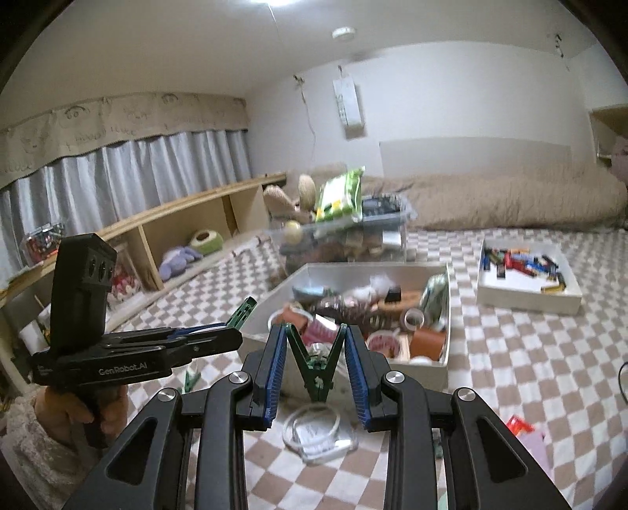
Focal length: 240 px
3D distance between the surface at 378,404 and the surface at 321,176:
1239 millimetres.
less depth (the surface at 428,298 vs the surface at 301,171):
The surface at 428,298.
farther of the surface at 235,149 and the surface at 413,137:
The surface at 235,149.
